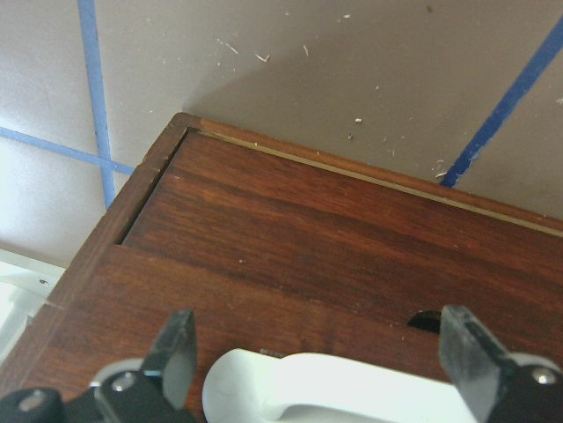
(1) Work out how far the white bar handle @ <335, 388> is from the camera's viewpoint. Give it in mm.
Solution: Close to 179mm.
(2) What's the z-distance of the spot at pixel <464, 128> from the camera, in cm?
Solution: Roughly 23.8cm.
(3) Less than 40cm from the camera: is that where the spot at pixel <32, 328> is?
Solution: yes
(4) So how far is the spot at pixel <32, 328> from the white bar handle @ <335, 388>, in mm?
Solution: approx 126mm
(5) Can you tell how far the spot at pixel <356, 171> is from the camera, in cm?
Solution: 26.2cm or so.
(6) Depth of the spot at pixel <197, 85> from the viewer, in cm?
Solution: I'd estimate 25.3cm.
